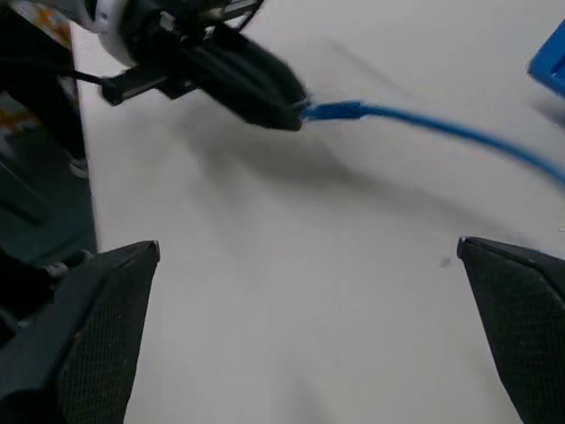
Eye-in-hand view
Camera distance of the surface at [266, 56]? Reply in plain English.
The camera is 0.240 metres from the surface at [266, 56].
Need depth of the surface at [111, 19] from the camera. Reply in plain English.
Depth: 0.231 metres.
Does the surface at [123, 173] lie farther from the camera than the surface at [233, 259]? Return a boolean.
True
